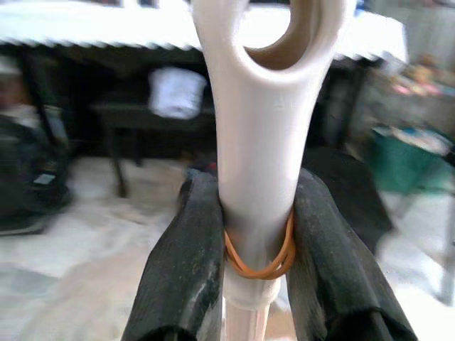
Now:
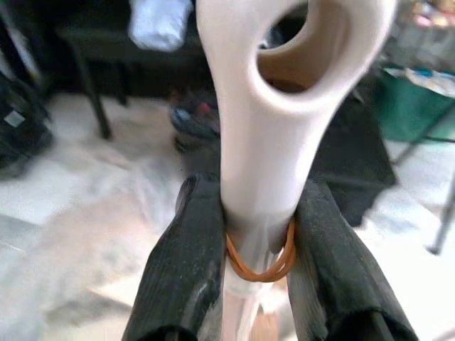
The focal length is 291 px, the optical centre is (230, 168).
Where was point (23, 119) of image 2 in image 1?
[53, 178]
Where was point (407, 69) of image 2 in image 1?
[395, 129]
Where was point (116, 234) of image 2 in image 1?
[131, 286]
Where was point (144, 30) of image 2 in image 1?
[163, 103]
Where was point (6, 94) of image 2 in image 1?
[39, 158]
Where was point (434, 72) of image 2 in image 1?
[418, 130]
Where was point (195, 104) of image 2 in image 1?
[205, 163]
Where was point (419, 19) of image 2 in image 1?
[400, 89]
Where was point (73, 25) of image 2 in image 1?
[104, 101]
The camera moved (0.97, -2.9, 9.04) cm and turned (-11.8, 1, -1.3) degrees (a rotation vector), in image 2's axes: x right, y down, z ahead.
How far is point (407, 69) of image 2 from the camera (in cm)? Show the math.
Match in image 1: (395, 129)
Lens distortion: small
With the camera's turn undone = (395, 129) rotated by (11.8, -1, 1.3) degrees = (398, 70)
Disparity in x = 398 - 407 = -9 px, too small to triangulate
Depth ≈ 128.1 cm
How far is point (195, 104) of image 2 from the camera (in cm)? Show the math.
Match in image 1: (205, 163)
Lens distortion: small
With the camera's turn undone = (205, 163) rotated by (11.8, -1, 1.3) degrees = (200, 101)
Disparity in x = 200 - 195 = 5 px, too small to triangulate
Depth ≈ 92.6 cm
